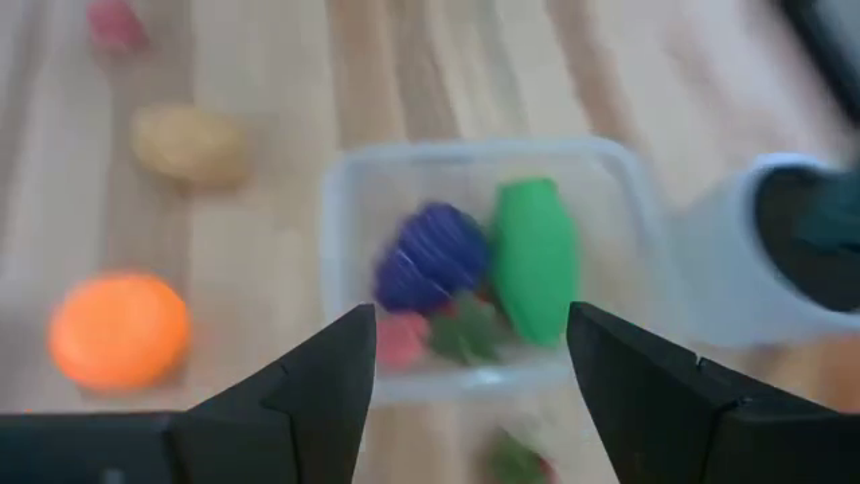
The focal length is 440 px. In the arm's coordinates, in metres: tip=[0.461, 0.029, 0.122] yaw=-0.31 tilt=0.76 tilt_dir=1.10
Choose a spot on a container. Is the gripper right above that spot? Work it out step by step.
Container: pixel (491, 262)
Spot straight below the gripper: (412, 372)
Gap right in the image ≈ 0.036 m
Gap up in the image ≈ 0.052 m
Image right, in the arm's axes = (cos(yaw), sin(yaw)) = (cos(-0.31), sin(-0.31)) = (0.952, -0.305)
Image up, in the arm's axes = (-sin(yaw), cos(yaw)) = (0.305, 0.952)
Move = gap right * image right + gap up * image up = 0.036 * (0.952, -0.305) + 0.052 * (0.305, 0.952) = (0.050, 0.039) m
Target = tip + move = (0.461, 0.029) + (0.050, 0.039) = (0.511, 0.068) m
Distance to move = sqrt(0.050^2 + 0.039^2) = 0.063 m
Lined up (within 0.02 m)? 0.063 >= 0.02, so no
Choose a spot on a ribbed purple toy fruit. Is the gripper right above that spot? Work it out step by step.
Ribbed purple toy fruit: pixel (433, 260)
Spot straight below the gripper: (412, 372)
Gap right in the image ≈ 0.003 m
Gap up in the image ≈ 0.048 m
Image right, in the arm's axes = (cos(yaw), sin(yaw)) = (cos(-0.31), sin(-0.31)) = (0.952, -0.305)
Image up, in the arm's axes = (-sin(yaw), cos(yaw)) = (0.305, 0.952)
Move = gap right * image right + gap up * image up = 0.003 * (0.952, -0.305) + 0.048 * (0.305, 0.952) = (0.017, 0.045) m
Target = tip + move = (0.461, 0.029) + (0.017, 0.045) = (0.478, 0.074) m
Distance to move = sqrt(0.017^2 + 0.045^2) = 0.048 m
Lined up (within 0.02 m)? 0.048 >= 0.02, so no
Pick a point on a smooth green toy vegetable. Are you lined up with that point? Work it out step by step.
Smooth green toy vegetable: pixel (534, 262)
Spot straight below the gripper: (412, 372)
Gap right in the image ≈ 0.056 m
Gap up in the image ≈ 0.052 m
Image right, in the arm's axes = (cos(yaw), sin(yaw)) = (cos(-0.31), sin(-0.31)) = (0.952, -0.305)
Image up, in the arm's axes = (-sin(yaw), cos(yaw)) = (0.305, 0.952)
Move = gap right * image right + gap up * image up = 0.056 * (0.952, -0.305) + 0.052 * (0.305, 0.952) = (0.069, 0.032) m
Target = tip + move = (0.461, 0.029) + (0.069, 0.032) = (0.530, 0.061) m
Distance to move = sqrt(0.069^2 + 0.032^2) = 0.076 m
Lined up (within 0.02 m)? 0.076 >= 0.02, so no
